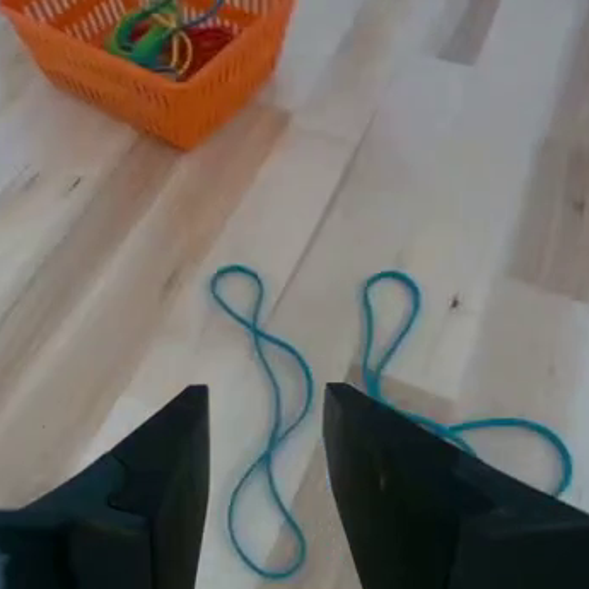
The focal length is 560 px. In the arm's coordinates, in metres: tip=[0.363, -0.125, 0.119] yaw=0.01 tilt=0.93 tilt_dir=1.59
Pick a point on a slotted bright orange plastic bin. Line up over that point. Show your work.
Slotted bright orange plastic bin: at (176, 110)
Going straight down, the gripper lands at: (255, 538)
Error right in the picture ≈ -0.034 m
Error up in the picture ≈ 0.204 m
Picture right, in the arm's axes = (cos(yaw), sin(yaw)) = (cos(0.01), sin(0.01)) = (1.000, 0.010)
Picture up, in the arm's axes = (-sin(yaw), cos(yaw)) = (-0.010, 1.000)
Move = error right * picture right + error up * picture up = -0.034 * (1.000, 0.010) + 0.204 * (-0.010, 1.000) = (-0.036, 0.204) m
Goal = tip + move = (0.363, -0.125) + (-0.036, 0.204) = (0.327, 0.079) m
Length of the move = sqrt((-0.036)^2 + 0.204^2) = 0.207 m
Lined up to begin with (within 0.02 m)? 0.207 >= 0.02, so no
